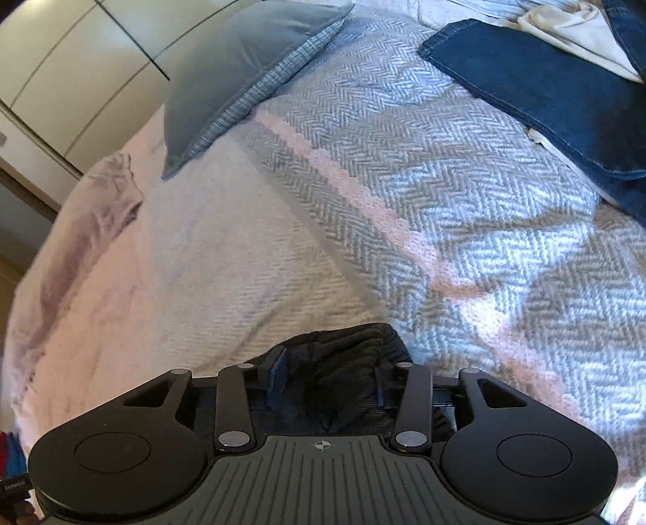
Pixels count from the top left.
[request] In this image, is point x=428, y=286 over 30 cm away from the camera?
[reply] no
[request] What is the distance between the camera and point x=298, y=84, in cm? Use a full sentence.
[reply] From the lens, point x=298, y=84 is about 35.5 cm away.
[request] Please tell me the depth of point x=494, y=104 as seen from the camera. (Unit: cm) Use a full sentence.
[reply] From the viewpoint of this photo, point x=494, y=104 is 20.4 cm away.
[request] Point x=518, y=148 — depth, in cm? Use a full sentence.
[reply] The image puts point x=518, y=148 at a depth of 17.7 cm.
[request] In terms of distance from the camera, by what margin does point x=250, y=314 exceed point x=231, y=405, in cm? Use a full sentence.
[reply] The distance from the camera to point x=250, y=314 exceeds that to point x=231, y=405 by 14.4 cm.
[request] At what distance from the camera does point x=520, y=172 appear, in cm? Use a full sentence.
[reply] Along the camera's viewing axis, point x=520, y=172 is 16.9 cm out.
